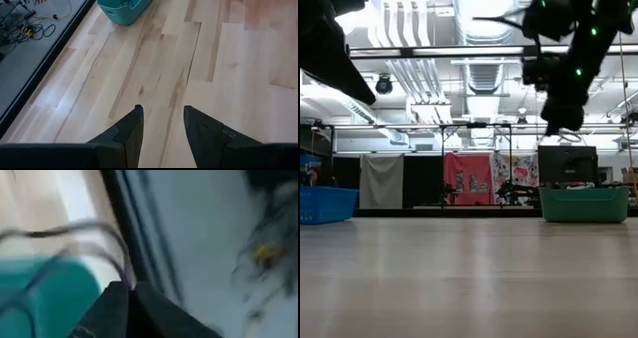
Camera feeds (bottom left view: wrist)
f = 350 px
(1) Give me the range from the camera to the spot at pixel column 239, row 246.
A. 2 feet
B. 8 feet
C. 5 feet
D. 3 feet
Solution: B
(2) Is the spot at pixel column 261, row 297 set back farther from the camera than the spot at pixel column 94, row 265?
A. No
B. Yes
Solution: B
(3) Depth to the spot at pixel column 133, row 206, please. Roughly is fine.
Solution: 1 foot
(4) Looking at this photo, what's the depth of the spot at pixel column 220, row 227?
A. 12 feet
B. 7 feet
Solution: B
(5) What's the range from the camera to the spot at pixel column 204, row 176?
A. 3 feet
B. 7 feet
Solution: B
